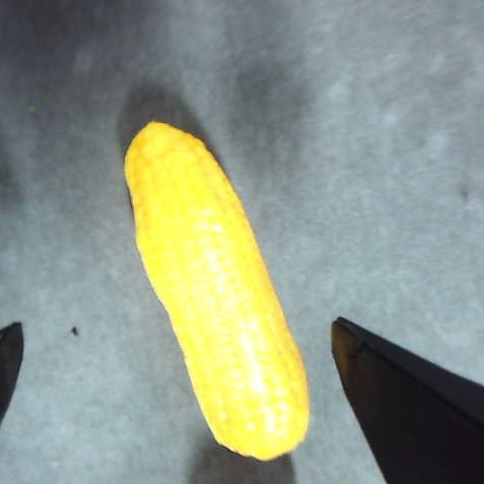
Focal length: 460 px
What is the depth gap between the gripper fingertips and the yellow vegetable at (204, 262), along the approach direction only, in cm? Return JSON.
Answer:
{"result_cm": 4}
